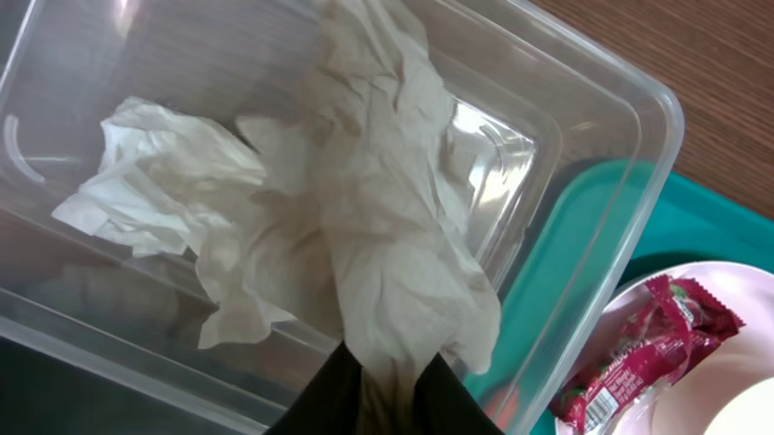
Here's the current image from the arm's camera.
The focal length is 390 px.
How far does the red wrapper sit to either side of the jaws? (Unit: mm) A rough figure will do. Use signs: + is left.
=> -170
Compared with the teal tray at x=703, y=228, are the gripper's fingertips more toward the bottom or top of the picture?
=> bottom
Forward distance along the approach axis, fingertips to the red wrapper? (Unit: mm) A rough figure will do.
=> 105
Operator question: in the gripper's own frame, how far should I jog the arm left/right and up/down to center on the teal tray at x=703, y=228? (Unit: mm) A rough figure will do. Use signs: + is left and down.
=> -208, 47
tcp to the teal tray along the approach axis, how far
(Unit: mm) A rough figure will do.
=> 157
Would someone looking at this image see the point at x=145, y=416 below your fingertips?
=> yes
